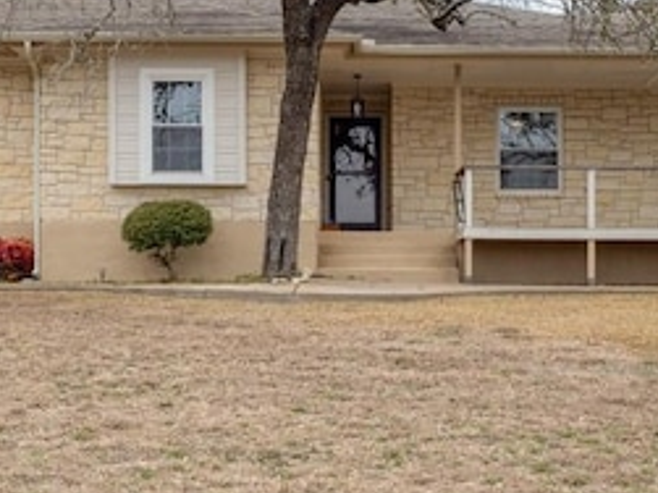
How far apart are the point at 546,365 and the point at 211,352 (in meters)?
2.46

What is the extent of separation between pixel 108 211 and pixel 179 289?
125 inches

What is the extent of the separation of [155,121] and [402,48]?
3.50 m

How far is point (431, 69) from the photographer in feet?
55.8

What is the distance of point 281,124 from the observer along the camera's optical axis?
1500 centimetres

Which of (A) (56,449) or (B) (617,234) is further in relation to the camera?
(B) (617,234)

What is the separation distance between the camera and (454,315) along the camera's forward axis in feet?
36.6

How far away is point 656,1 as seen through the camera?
13468mm

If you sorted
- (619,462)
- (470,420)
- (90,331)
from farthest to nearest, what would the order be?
(90,331)
(470,420)
(619,462)

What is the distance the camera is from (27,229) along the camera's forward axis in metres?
16.6

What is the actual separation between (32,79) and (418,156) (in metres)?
5.62

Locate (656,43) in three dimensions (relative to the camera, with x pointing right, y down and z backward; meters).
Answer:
(3.91, -2.42, -13.89)

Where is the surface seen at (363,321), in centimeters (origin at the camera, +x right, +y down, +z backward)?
(32, 69, -1073)

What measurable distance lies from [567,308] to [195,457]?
7266mm

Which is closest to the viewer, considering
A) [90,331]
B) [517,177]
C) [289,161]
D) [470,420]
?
[470,420]

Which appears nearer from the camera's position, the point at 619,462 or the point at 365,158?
the point at 619,462

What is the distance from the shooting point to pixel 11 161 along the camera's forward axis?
16.7 m

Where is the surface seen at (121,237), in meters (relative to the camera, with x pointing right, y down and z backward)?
(-2.78, -0.11, -16.11)

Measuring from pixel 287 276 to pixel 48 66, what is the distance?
4556mm

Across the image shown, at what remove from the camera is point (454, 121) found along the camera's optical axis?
55.7ft

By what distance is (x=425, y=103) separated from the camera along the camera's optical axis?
1796 cm

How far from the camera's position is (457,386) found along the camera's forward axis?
7273mm

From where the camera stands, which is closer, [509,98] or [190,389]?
[190,389]
